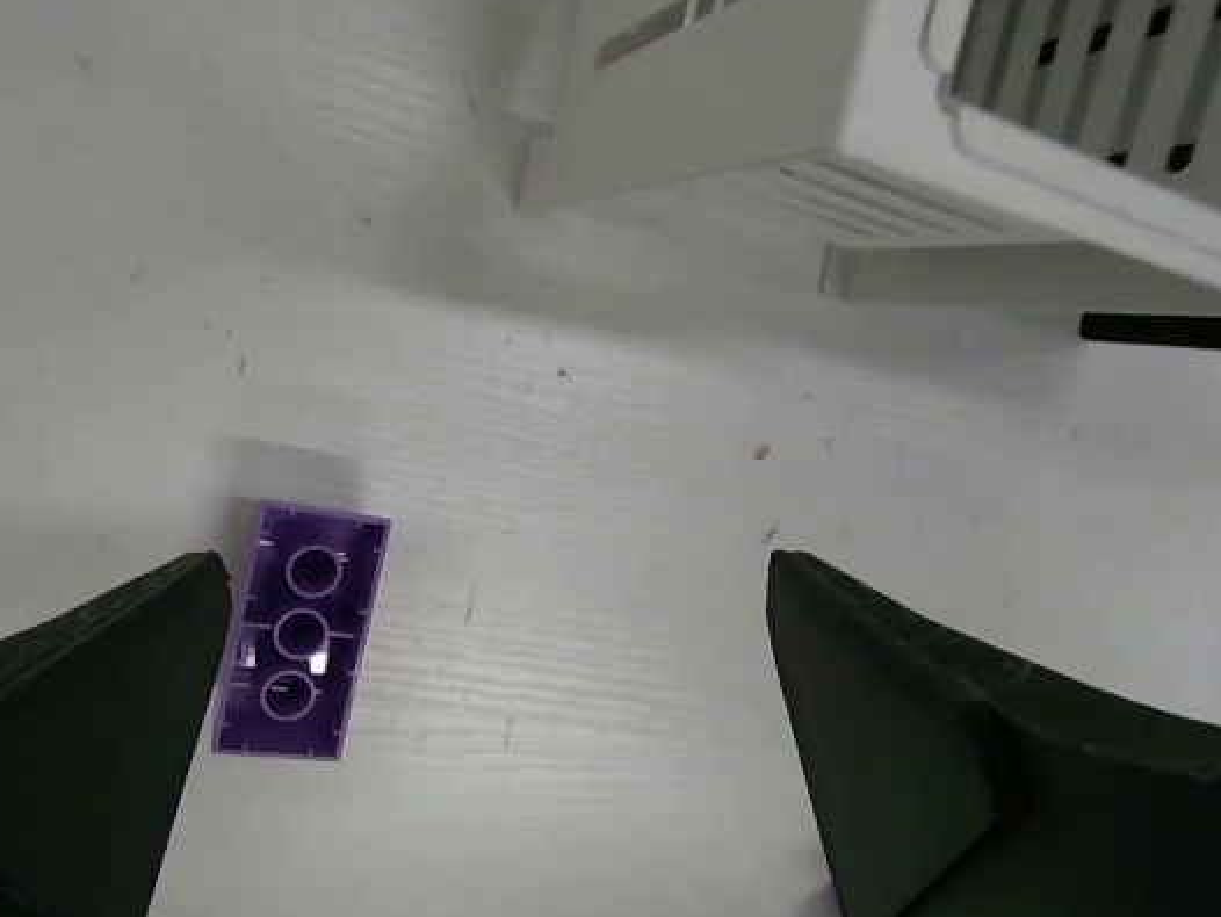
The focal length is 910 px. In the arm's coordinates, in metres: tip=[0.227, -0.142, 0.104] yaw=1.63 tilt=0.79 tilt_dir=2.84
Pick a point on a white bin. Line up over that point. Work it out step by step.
White bin: at (920, 77)
Spot straight below the gripper: (380, 478)
Offset right in the picture ≈ 0.052 m
Offset up in the picture ≈ 0.073 m
Picture right, in the arm's axes = (cos(yaw), sin(yaw)) = (cos(1.63), sin(1.63)) = (-0.059, 0.998)
Picture up, in the arm's axes = (-sin(yaw), cos(yaw)) = (-0.998, -0.059)
Move = offset right × picture right + offset up × picture up = 0.052 × (-0.059, 0.998) + 0.073 × (-0.998, -0.059) = (-0.076, 0.048) m
Target = tip + move = (0.227, -0.142) + (-0.076, 0.048) = (0.151, -0.094) m
Length of the move = √((-0.076)² + 0.048²) = 0.090 m
Already lined up (within 0.02 m)? 0.090 ≥ 0.02, so no
